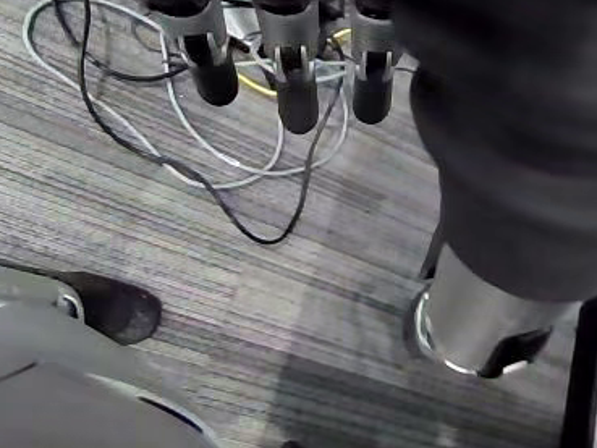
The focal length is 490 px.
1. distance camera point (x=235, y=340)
Point (x=235, y=340) sits about 26.9 inches away.
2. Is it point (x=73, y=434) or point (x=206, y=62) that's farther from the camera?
Point (x=73, y=434), I'd say.
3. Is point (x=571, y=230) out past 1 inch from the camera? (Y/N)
Y
